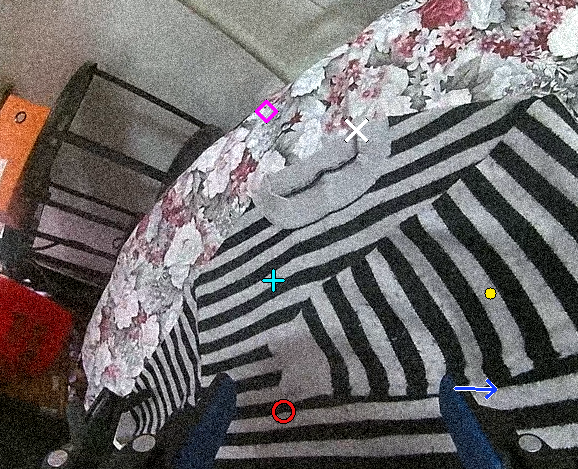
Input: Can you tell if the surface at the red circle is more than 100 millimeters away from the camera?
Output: Yep
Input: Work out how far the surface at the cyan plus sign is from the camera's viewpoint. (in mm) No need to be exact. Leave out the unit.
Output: 321
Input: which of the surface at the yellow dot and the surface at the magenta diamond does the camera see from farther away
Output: surface at the magenta diamond
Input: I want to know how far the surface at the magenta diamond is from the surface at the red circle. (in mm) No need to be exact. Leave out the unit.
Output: 371
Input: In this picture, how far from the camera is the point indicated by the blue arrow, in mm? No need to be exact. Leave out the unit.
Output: 144
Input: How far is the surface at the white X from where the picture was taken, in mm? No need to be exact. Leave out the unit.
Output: 300
